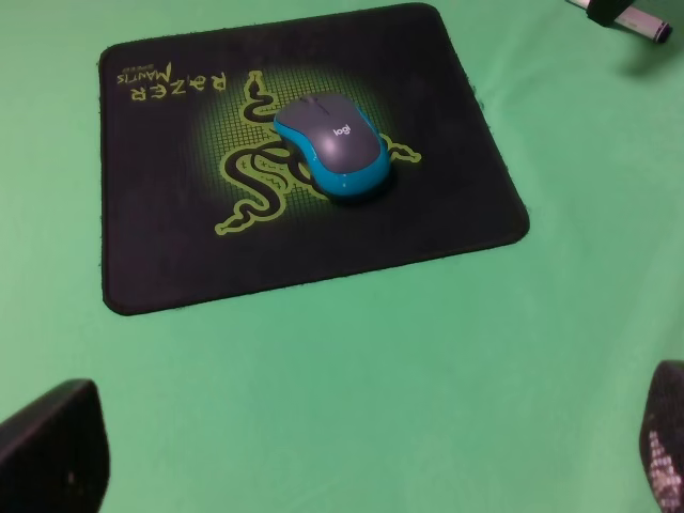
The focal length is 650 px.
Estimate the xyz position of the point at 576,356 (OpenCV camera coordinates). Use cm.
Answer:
(13.3, 5.6, 37.9)

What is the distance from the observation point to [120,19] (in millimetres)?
532

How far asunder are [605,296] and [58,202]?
357 millimetres

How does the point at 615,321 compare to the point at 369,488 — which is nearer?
the point at 369,488

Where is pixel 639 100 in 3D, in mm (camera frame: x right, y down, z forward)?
(218, -119, 490)

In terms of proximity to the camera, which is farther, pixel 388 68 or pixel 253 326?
pixel 388 68

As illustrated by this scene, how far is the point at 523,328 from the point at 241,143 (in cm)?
23.1

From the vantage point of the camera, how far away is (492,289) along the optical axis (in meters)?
0.40

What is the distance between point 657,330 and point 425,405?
14.8 cm

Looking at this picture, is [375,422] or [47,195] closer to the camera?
[375,422]

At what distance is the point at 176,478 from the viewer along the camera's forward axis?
34.0 centimetres

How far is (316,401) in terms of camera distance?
0.36 metres

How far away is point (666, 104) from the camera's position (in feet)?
1.60

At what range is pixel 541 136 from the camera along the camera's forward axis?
47.0cm

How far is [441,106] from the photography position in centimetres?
48.4

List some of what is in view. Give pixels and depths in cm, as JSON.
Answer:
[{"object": "mouse", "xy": [333, 144], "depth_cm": 41.6}]

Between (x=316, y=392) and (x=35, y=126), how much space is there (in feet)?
0.94

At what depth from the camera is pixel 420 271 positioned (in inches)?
16.07
